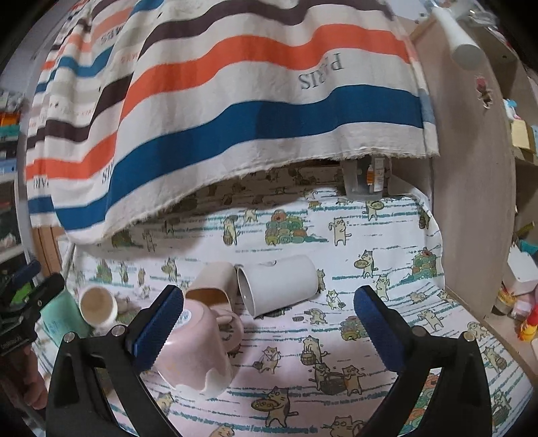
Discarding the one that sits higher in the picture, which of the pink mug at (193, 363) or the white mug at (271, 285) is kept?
the pink mug
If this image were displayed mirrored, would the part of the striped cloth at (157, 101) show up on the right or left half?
right
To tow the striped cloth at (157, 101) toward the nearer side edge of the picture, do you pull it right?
no
